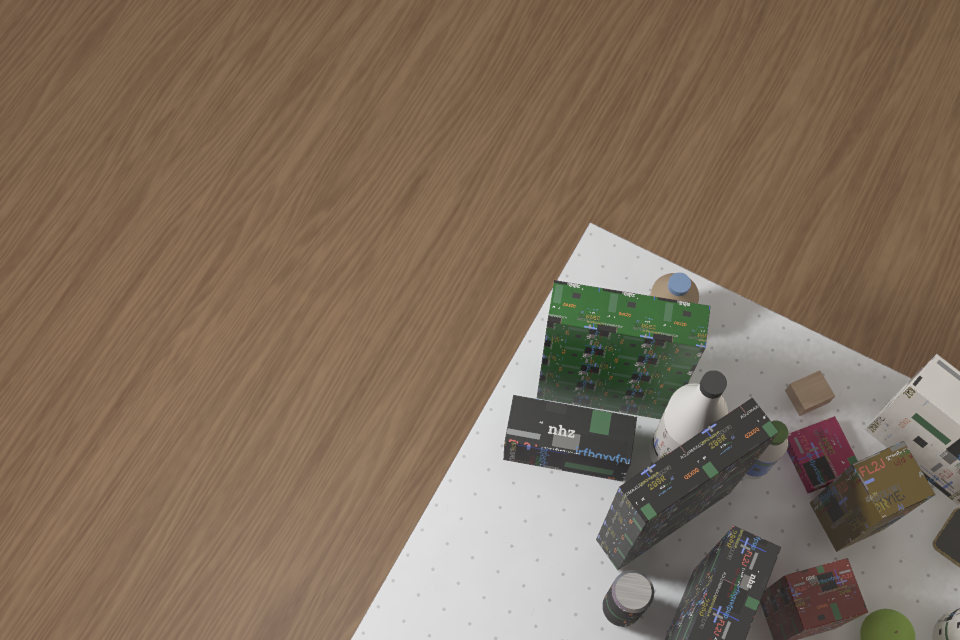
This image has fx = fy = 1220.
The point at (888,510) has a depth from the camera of 1.48 metres.
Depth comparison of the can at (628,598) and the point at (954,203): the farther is the point at (954,203).
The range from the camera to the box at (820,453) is 1.69 metres.
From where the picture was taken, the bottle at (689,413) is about 1.51 metres away.
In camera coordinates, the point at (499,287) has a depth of 2.75 metres.
